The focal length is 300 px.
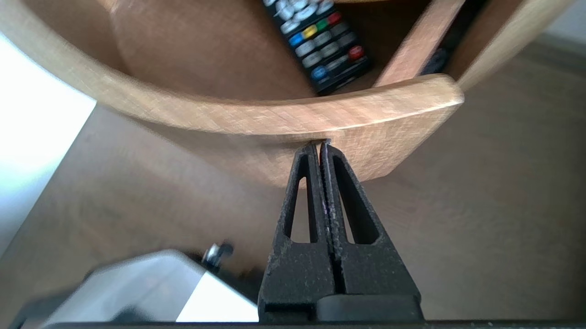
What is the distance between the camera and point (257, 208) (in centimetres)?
73.5

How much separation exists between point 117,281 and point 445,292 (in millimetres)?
635

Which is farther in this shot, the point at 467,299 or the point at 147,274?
the point at 467,299

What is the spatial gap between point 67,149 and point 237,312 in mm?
732

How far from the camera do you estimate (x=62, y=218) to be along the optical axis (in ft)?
2.720

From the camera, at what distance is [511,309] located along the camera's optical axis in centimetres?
60.0

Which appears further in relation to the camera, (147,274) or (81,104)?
(81,104)

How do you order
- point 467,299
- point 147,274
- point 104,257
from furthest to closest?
1. point 104,257
2. point 467,299
3. point 147,274

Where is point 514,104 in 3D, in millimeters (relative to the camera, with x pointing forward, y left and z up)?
(694, -512, 143)

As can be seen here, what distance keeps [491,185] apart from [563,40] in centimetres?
35.0

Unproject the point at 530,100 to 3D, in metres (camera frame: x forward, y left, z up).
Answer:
(0.691, -0.546, 0.152)

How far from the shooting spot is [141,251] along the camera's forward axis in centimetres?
76.8

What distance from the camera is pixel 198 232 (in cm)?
75.2

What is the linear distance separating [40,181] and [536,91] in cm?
128.5

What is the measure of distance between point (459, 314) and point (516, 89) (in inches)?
20.88

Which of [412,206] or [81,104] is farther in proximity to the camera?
[81,104]

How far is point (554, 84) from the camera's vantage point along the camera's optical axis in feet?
2.255

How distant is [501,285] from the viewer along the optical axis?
616mm

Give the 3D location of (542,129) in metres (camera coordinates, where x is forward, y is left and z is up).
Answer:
(0.673, -0.560, 0.082)

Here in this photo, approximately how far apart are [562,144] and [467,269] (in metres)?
0.351

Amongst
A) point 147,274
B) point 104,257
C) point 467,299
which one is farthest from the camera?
point 104,257

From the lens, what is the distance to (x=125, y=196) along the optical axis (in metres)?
0.806

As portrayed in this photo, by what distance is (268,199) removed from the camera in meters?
0.733
